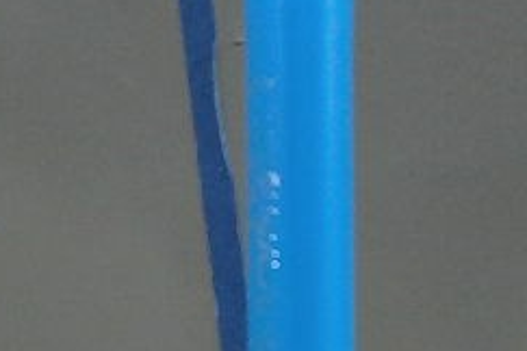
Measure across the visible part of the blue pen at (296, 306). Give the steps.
Actual size ~ 1.4 cm
Edges: (247, 307), (351, 306)
Size in the image = sqrt((351 - 247)**2 + (307 - 306)**2) = 104 px
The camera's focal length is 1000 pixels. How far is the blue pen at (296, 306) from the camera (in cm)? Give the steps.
Depth = focal length * actual size / size in the image = 1000 * 1.4 / 104 = 13.5 cm
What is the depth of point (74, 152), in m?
0.297
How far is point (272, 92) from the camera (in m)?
0.125
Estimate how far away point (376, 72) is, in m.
0.279
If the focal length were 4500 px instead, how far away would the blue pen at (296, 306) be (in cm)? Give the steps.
Depth = focal length * actual size / size in the image = 4500 * 1.4 / 104 = 60.6 cm
